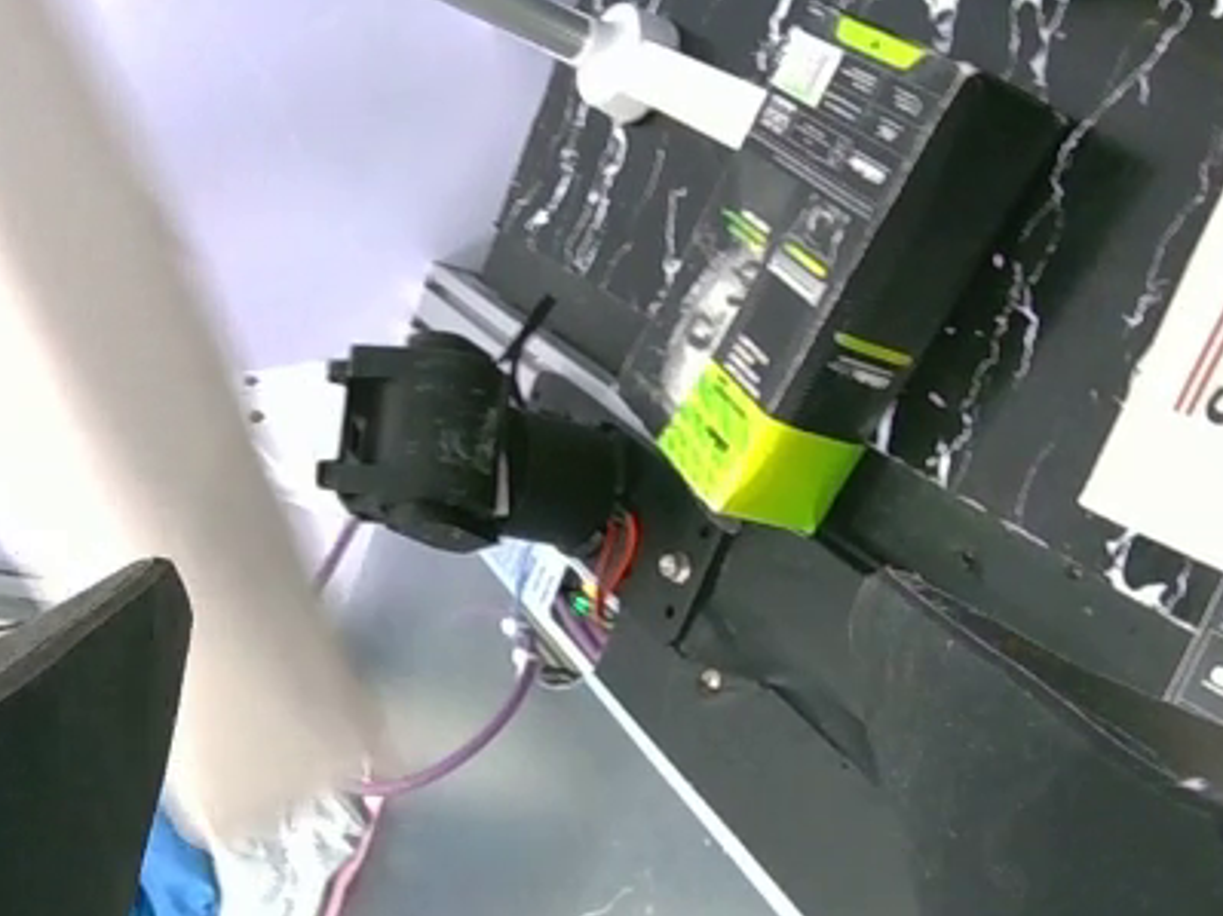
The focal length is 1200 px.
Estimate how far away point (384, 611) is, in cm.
80.9
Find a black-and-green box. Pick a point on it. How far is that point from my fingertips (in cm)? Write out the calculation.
Where the fingertips would meet: pixel (506, 601), depth ≈ 14.9 cm
Black-and-green box: pixel (872, 185), depth ≈ 41.7 cm
Forward = object depth − fingertip depth = 41.7 − 14.9 = 26.8 cm
Right of the fingertips ≈ 12.4 cm
Down from the fingertips ≈ -11.0 cm
Distance = √(forward² + right² + down²) = √(26.8² + 12.4² + (-11.0)²) = 31.5 cm
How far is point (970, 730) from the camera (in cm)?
11.1
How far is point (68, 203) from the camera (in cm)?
13.5
